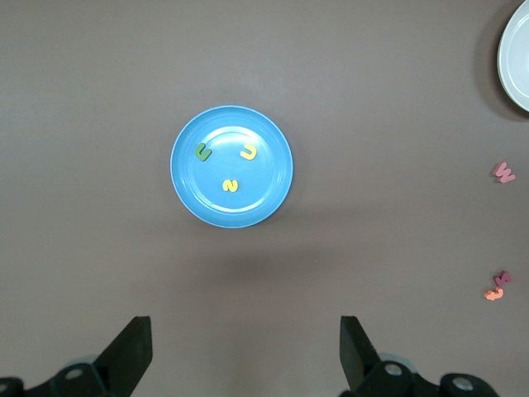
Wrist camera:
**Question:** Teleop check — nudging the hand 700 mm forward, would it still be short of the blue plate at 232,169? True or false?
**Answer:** False

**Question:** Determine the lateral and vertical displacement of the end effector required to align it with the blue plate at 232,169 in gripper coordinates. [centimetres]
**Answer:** 4.7 to the left; 8.4 up

